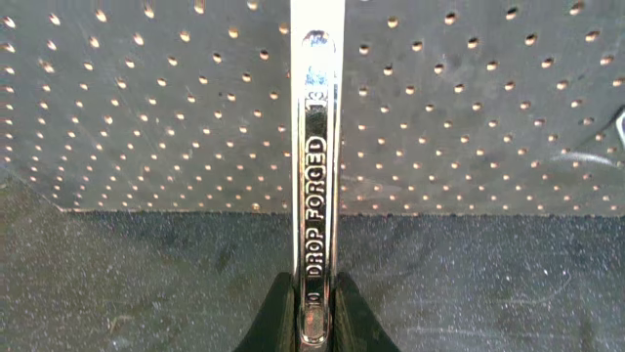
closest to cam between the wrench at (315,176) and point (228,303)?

the wrench at (315,176)

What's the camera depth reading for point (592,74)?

roughly 159mm

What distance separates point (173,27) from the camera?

roughly 159mm

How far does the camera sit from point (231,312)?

roughly 247mm

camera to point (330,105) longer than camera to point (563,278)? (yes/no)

no

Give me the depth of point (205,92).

roughly 189mm

